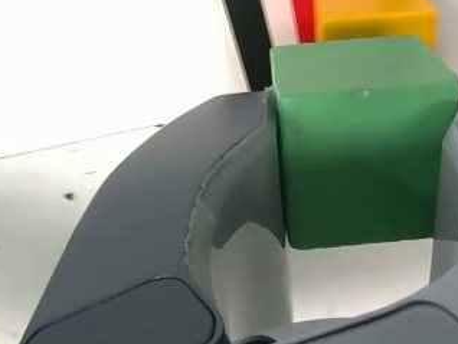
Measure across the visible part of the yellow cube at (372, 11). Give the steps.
Real size ≈ 4.3 cm
Edge pixels: (315, 8), (437, 16)
Size in pixels = sqrt((437 - 315)^2 + (16 - 8)^2) = 122 px
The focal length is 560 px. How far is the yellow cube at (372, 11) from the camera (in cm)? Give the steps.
Distance = focal length * real size / size in pixels = 560 * 4.3 / 122 = 19.7 cm
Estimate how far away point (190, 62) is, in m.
0.288
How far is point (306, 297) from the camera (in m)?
0.378
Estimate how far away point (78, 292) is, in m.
0.075
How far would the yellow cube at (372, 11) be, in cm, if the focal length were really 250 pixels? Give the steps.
Distance = focal length * real size / size in pixels = 250 * 4.3 / 122 = 8.8 cm
